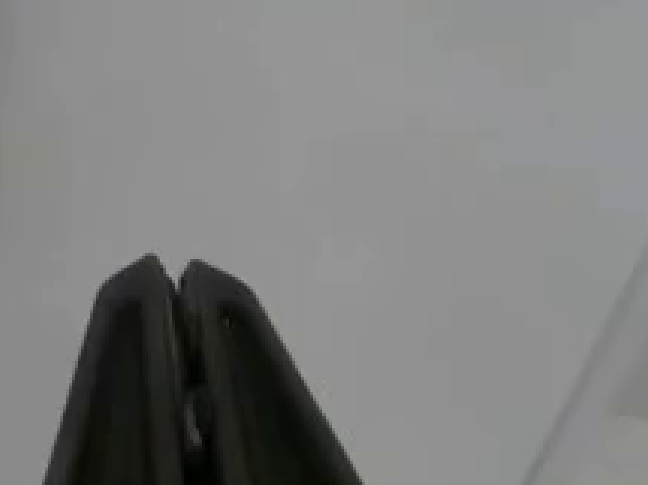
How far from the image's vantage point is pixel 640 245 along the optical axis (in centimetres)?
49.5

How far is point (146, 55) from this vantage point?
454mm

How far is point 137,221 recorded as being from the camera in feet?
1.650

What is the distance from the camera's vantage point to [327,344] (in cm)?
54.1

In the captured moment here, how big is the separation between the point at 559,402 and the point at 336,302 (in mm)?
129

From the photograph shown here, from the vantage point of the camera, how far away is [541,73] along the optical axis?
0.453 metres

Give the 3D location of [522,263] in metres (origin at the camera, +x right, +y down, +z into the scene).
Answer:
(0.092, 0.011, 0.507)

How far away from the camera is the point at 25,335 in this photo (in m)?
0.548

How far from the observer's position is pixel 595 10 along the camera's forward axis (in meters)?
0.437

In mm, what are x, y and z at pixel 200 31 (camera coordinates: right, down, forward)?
(-57, -94, 447)

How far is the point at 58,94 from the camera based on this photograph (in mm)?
466

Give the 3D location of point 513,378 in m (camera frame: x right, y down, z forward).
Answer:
(0.096, 0.073, 0.546)

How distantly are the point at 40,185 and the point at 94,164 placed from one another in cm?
3.3

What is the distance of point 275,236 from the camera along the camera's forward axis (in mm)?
505

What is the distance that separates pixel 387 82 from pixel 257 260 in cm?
11.5
